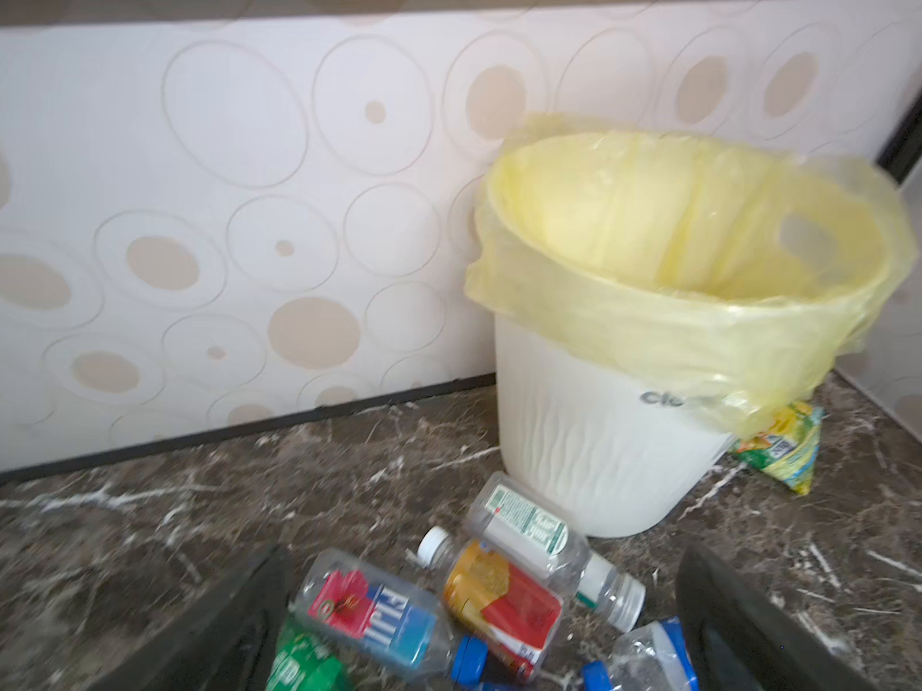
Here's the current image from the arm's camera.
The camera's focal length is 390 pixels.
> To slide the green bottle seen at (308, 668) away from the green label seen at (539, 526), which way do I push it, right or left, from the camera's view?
Left
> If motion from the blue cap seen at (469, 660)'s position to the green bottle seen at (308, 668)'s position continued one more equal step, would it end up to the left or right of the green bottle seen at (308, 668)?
Left
